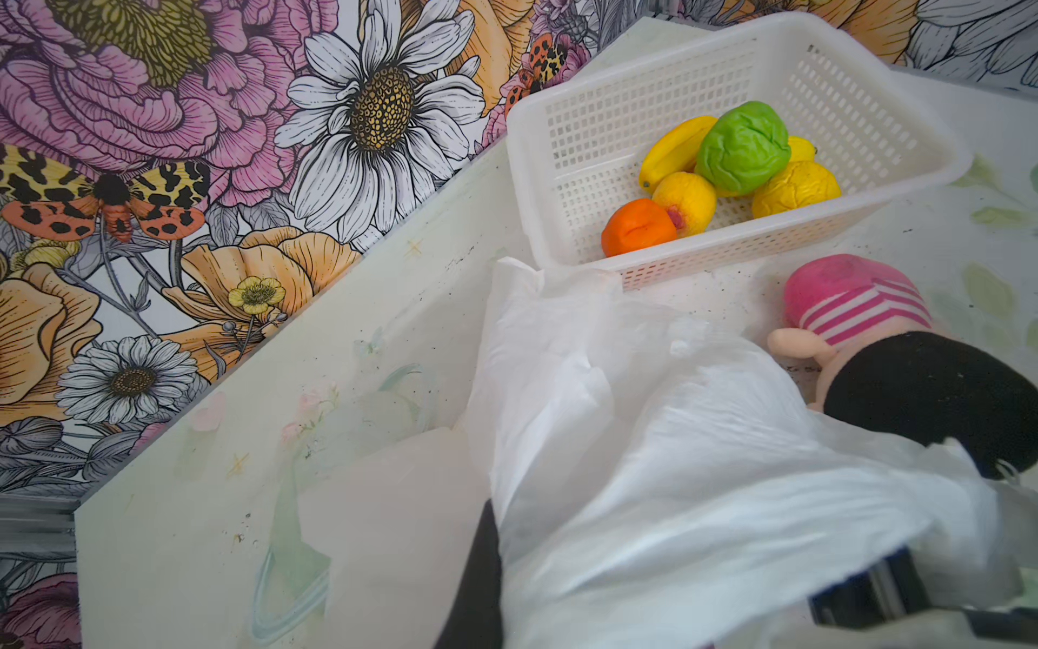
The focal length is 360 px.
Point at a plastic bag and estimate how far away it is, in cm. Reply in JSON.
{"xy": [690, 501], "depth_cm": 6.6}
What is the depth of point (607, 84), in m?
0.438
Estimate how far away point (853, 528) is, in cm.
6.9
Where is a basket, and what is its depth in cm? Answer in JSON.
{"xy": [585, 129], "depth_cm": 47.2}
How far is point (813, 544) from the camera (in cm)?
6.6
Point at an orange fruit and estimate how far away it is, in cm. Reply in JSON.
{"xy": [639, 226], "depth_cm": 36.5}
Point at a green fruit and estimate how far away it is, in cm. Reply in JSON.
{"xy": [744, 152], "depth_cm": 33.6}
